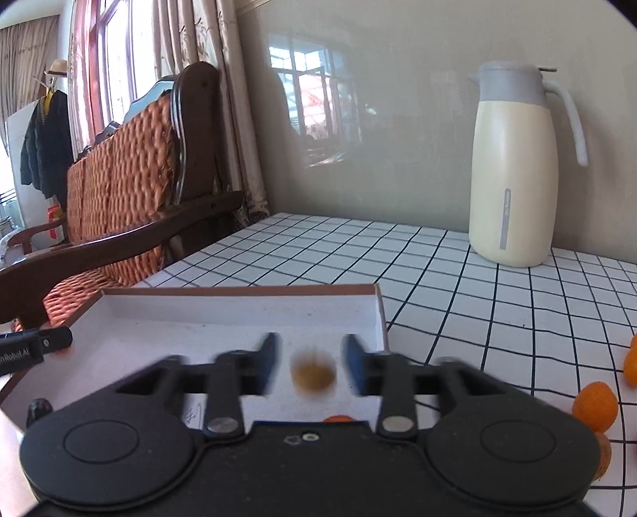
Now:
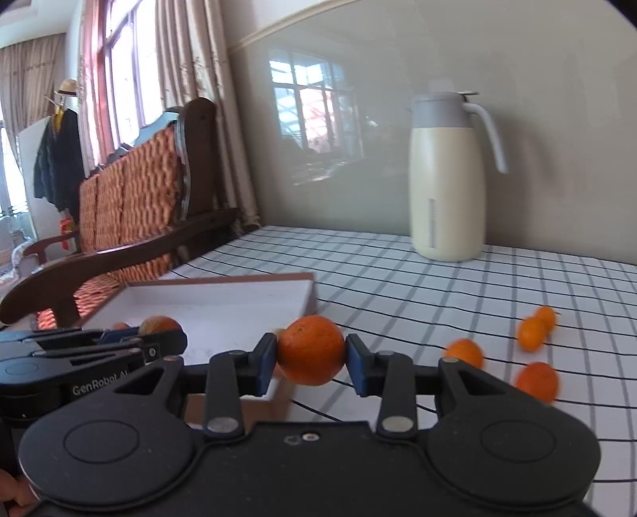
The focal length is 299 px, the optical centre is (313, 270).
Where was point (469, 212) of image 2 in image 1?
[544, 209]
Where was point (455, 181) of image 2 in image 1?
[533, 170]
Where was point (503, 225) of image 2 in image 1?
[561, 225]
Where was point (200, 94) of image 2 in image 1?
[201, 59]
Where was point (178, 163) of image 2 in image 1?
[172, 137]
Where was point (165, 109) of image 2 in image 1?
[160, 79]
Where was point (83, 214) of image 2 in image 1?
[70, 201]
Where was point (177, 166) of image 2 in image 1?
[171, 141]
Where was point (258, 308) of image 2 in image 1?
[290, 333]
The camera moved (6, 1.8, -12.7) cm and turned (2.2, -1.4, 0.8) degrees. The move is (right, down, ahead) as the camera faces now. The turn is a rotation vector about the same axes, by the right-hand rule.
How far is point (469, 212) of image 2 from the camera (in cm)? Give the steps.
In image 1: (544, 209)
Lens distortion: too large to triangulate
Estimated depth ~ 41.6 cm
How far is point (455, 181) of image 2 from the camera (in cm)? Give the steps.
In image 1: (533, 170)
Lens distortion: too large to triangulate
Estimated depth ~ 40.1 cm
